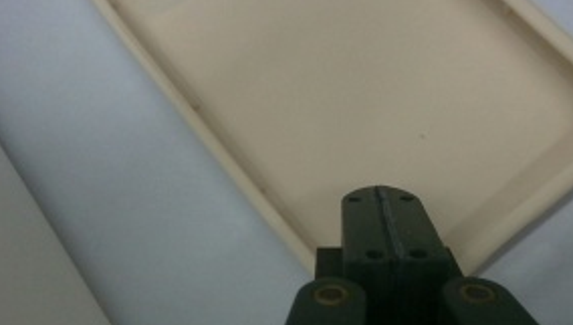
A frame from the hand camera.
Range to point (509, 112) (centimetres)? Reply in plain English. -> Close to 10.9 centimeters.
which is deeper point (109, 41) or point (541, 148)
Reply in plain English. -> The more distant is point (109, 41).
How far is point (220, 212) located from point (109, 41) (centimetres)? Reply in plain English. -> Best guess: 6.7 centimeters.
Can you tell how far point (412, 281) is from the camera (centimetres)? Reply in plain English. -> I'd estimate 6.9 centimeters.
